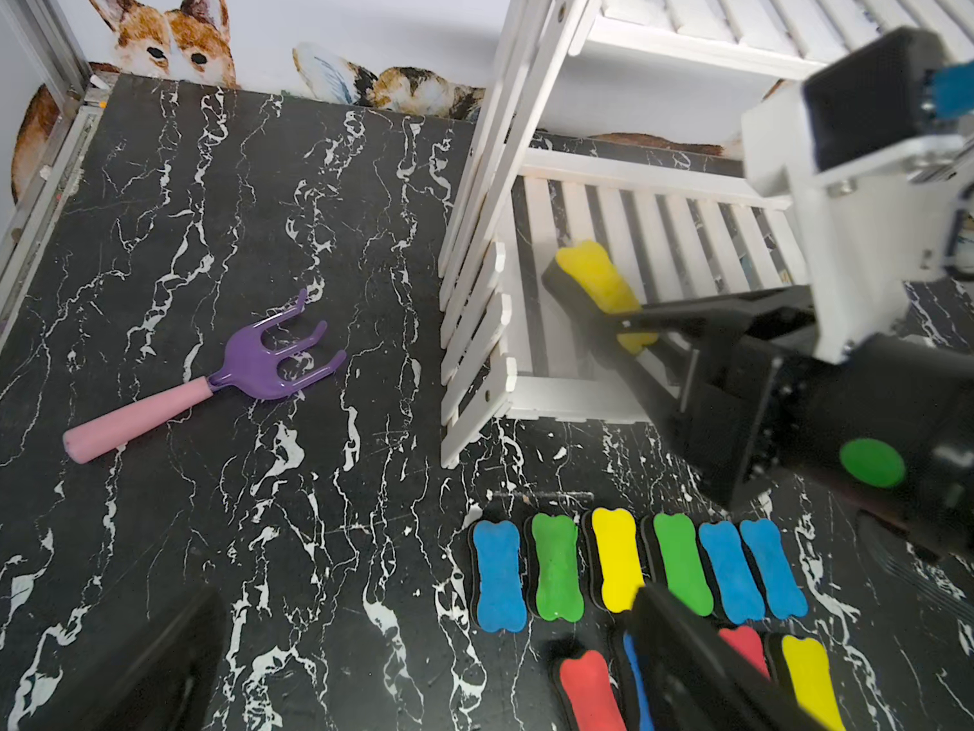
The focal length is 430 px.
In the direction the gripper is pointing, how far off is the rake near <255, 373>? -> 26.0 cm
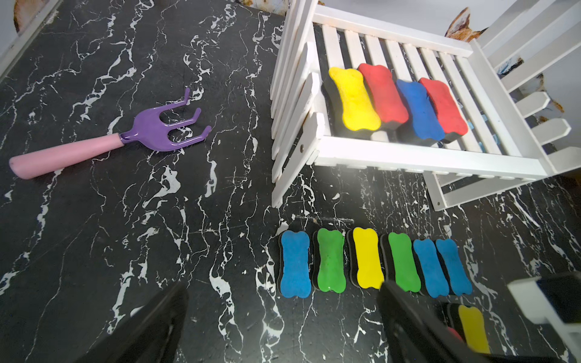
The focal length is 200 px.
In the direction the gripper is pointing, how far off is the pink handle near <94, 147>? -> 17.7 cm
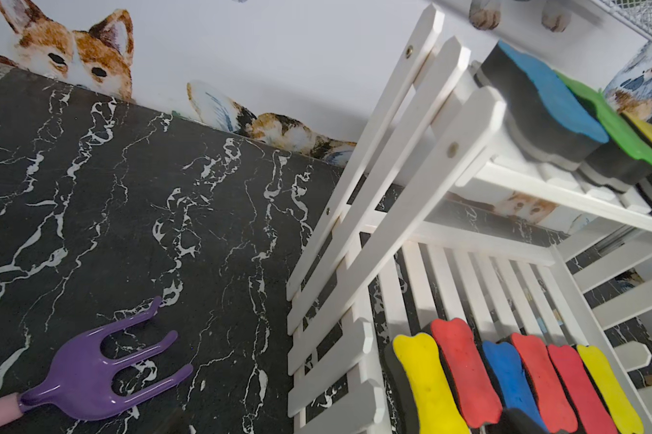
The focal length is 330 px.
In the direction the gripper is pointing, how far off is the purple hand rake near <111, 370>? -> 13.4 cm
